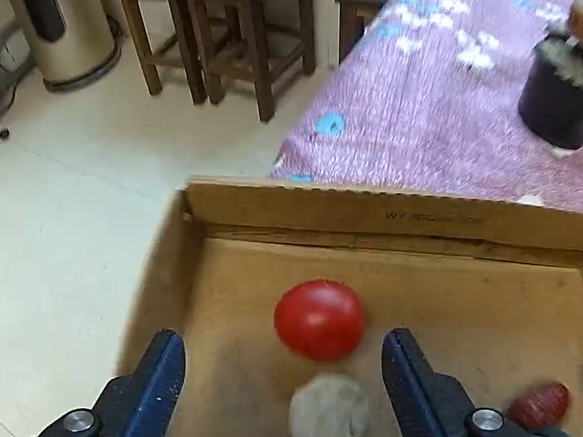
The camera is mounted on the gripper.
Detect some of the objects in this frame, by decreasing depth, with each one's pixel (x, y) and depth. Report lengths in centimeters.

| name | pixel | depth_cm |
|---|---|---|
| red tomato | [318, 320] | 14.1 |
| dark red fruit | [544, 405] | 12.8 |

